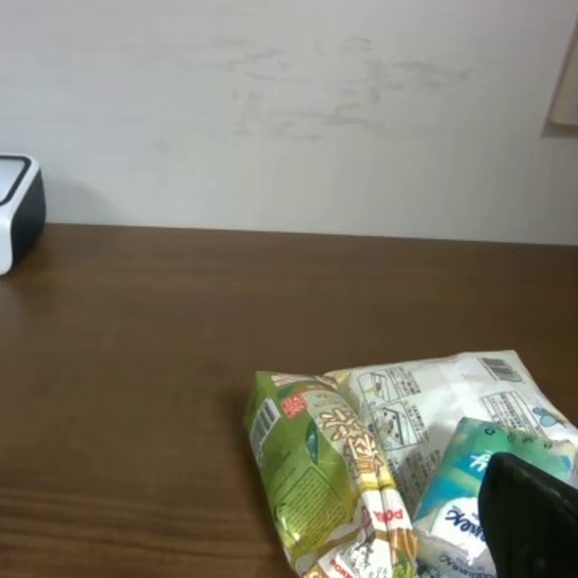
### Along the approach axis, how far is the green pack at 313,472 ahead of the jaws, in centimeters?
12.5 centimeters from the fingertips.

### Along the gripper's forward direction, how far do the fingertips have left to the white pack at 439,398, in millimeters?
Still 176 millimeters.

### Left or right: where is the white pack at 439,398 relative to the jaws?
I'd say right.

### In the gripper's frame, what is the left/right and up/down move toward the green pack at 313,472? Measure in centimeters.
The alignment correction needed for the green pack at 313,472 in gripper coordinates is 4.3 centimeters to the right and 11.9 centimeters down.

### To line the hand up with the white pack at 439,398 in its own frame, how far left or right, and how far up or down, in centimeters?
Go 12.3 centimeters to the right and 11.2 centimeters down.

